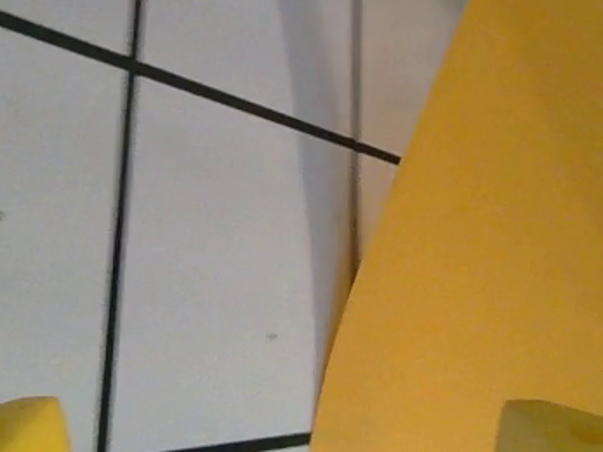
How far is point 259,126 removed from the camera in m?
0.214

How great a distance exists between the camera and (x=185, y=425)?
0.183 meters

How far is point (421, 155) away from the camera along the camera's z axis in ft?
0.749

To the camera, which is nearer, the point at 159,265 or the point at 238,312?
the point at 159,265

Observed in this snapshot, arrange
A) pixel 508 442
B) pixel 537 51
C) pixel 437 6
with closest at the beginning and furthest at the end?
1. pixel 508 442
2. pixel 537 51
3. pixel 437 6

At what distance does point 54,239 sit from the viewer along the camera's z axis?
0.157 m

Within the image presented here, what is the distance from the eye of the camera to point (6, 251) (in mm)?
148

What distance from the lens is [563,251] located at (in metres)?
0.230

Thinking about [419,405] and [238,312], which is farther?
[419,405]

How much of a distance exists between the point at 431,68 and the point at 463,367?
5.32 inches

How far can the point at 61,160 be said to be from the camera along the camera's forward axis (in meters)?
0.159

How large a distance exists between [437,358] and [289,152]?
84 millimetres

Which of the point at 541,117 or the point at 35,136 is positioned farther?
the point at 541,117

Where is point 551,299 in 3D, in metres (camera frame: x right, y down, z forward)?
(0.082, 0.024, 0.230)

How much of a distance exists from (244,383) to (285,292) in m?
0.032

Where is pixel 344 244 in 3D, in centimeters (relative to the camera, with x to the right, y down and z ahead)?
(1.5, 0.6, 24.3)

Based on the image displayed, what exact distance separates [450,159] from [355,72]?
2.10 inches

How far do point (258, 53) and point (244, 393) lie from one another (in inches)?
4.10

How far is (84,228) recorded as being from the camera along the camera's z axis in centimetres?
16.3

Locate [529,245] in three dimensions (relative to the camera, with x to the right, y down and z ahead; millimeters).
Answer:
(74, 6, 230)

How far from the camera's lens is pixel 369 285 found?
0.234 m

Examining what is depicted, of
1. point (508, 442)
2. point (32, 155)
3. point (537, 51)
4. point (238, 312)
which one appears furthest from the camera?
point (537, 51)

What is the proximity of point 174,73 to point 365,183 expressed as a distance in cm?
9.4
